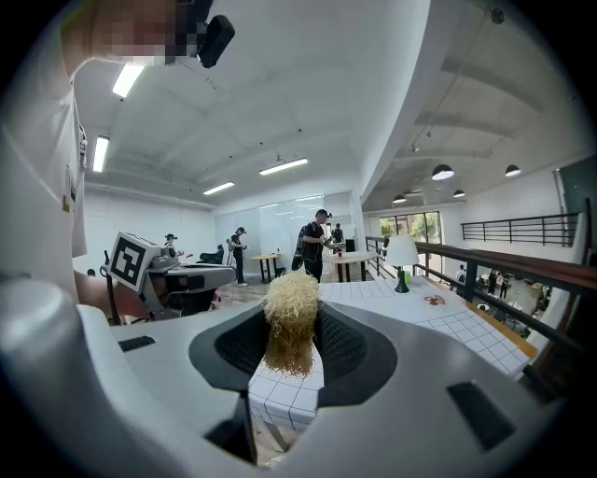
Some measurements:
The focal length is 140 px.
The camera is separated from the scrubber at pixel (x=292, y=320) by 0.09 m.
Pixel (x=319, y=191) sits 3.95 m from the camera.
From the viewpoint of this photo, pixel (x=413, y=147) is 2.40 m away.
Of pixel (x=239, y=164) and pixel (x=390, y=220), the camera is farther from pixel (x=390, y=220).
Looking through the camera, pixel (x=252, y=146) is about 3.29 m away.
